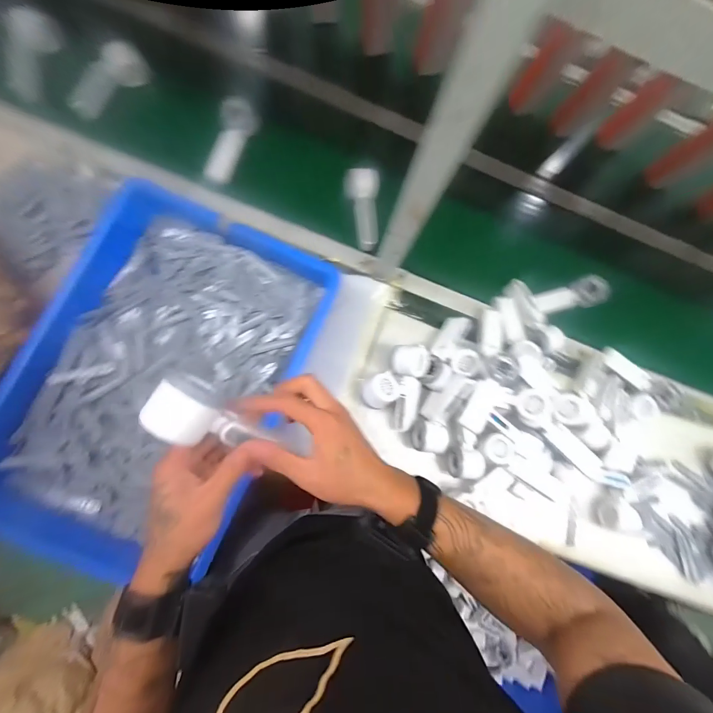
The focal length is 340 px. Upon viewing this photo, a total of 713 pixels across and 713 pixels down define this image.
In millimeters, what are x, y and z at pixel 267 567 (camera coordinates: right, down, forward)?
(-99, 236, 377)

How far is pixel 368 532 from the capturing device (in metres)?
0.355

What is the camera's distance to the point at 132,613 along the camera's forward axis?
290 mm

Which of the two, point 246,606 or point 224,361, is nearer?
point 246,606

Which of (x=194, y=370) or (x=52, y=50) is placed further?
(x=52, y=50)

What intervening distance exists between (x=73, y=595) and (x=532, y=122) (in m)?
1.941

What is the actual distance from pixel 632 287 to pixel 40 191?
1.437m

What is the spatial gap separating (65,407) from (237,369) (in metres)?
0.272

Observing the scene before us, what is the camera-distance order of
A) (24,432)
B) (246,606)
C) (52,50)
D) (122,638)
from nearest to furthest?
1. (122,638)
2. (246,606)
3. (24,432)
4. (52,50)

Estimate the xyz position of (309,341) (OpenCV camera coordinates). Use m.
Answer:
(-0.089, -0.028, 0.641)

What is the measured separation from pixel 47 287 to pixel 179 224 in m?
0.251

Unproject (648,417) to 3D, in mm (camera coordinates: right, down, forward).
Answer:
(603, 126, 698)

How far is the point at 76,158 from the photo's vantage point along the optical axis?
2.107ft

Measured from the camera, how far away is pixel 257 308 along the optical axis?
64.4cm

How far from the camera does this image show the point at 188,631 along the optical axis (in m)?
0.296

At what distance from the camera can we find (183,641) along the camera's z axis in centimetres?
29.5

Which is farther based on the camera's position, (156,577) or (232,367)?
(232,367)

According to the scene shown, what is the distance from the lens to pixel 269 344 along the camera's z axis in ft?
2.083

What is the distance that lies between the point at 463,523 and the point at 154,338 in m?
0.569

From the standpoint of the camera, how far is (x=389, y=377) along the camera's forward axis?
2.085 feet

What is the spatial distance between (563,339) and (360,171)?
555mm

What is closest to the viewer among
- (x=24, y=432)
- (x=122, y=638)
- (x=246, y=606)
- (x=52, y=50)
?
(x=122, y=638)

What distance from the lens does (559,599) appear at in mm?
301
